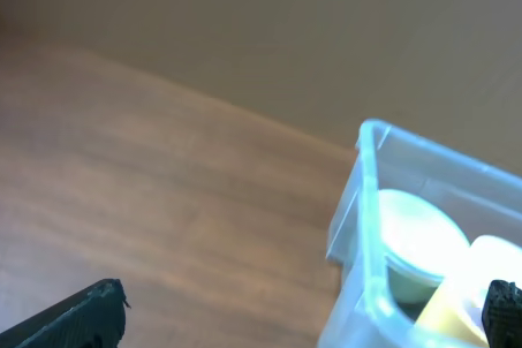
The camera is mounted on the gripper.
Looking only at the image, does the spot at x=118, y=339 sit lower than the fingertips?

Yes.

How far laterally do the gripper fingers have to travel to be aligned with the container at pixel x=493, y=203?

It's 215 mm to the right.

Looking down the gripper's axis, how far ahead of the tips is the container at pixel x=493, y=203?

Around 295 mm to go.

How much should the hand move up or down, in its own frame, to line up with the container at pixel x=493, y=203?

It's 155 mm down.

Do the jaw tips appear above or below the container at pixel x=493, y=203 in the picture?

The jaw tips appear below the container at pixel x=493, y=203 in the picture.

